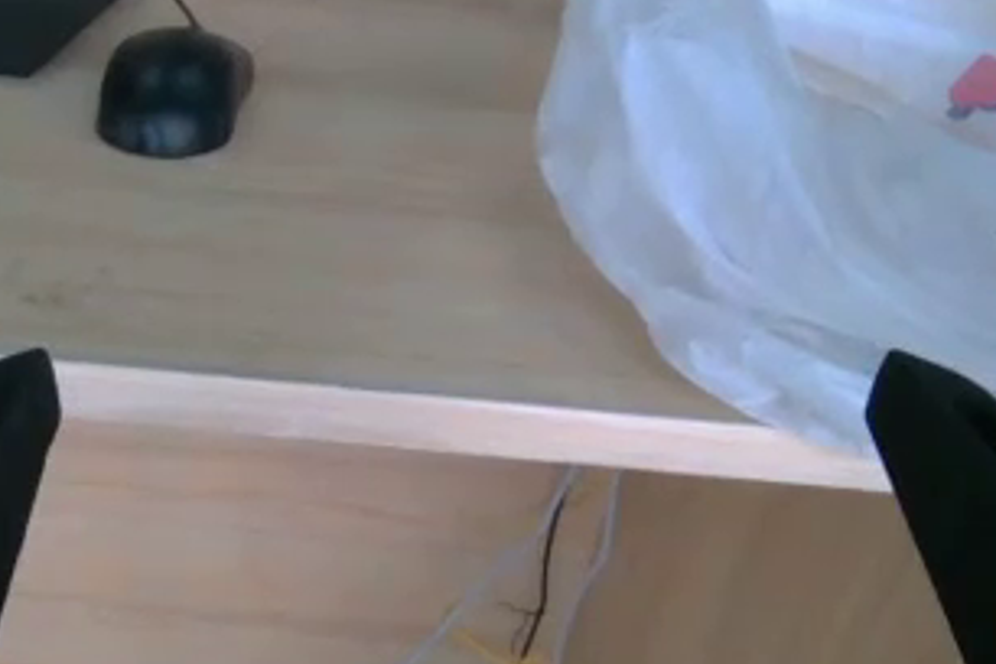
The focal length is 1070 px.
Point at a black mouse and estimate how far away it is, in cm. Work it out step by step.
Position in the image: (180, 69)
Edges: (106, 76), (236, 109)
Apparent span = sqrt((236 - 106)^2 + (109 - 76)^2) = 134 px
True span: about 5.0 cm
Depth = focal length * true span / apparent span = 1070 * 5.0 / 134 = 39.9 cm
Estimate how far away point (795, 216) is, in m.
0.273
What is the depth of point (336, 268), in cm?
34.1
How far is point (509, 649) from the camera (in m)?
1.028
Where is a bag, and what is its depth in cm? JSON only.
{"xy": [919, 141], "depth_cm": 25.2}
